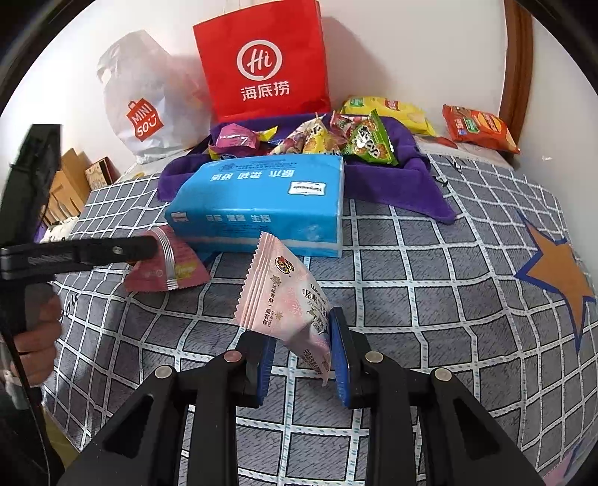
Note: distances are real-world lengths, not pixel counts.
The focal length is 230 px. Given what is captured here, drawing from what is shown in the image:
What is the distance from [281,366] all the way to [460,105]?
2.054 feet

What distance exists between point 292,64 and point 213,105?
0.180 metres

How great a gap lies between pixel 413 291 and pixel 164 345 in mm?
200

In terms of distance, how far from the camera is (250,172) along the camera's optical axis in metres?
0.189

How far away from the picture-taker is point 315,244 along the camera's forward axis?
7.03 inches

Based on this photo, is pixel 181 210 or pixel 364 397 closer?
pixel 364 397

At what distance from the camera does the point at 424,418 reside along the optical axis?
0.181ft

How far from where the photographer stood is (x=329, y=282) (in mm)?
180

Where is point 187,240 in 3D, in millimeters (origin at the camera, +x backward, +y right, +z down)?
(-203, -112, -13)

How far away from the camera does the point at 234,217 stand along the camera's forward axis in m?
0.169

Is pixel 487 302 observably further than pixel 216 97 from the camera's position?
No

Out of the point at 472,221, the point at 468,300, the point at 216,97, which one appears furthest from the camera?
the point at 216,97

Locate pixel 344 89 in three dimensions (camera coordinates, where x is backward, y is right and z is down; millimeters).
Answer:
(-409, 91, -365)

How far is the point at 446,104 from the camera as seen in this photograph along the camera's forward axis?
14.77 inches

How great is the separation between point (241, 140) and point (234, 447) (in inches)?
11.85

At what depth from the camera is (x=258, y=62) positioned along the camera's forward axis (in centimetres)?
29.7

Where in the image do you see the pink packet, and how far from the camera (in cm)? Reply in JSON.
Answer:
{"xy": [287, 303], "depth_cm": 9.6}

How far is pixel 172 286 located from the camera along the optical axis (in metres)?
0.172
